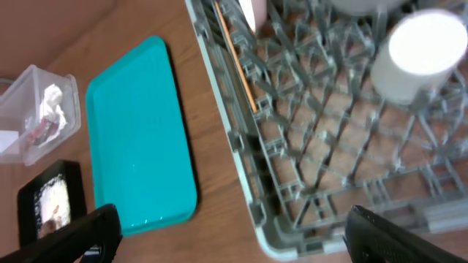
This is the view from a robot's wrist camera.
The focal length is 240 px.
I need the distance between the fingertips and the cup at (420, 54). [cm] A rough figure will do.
23
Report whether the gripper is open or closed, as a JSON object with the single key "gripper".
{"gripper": "open"}
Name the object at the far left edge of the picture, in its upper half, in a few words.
a clear plastic container
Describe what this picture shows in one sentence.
A gripper is above a brown wooden surface holding a grey rack with white items in it, a teal tray, a clear plastic container and a black container.
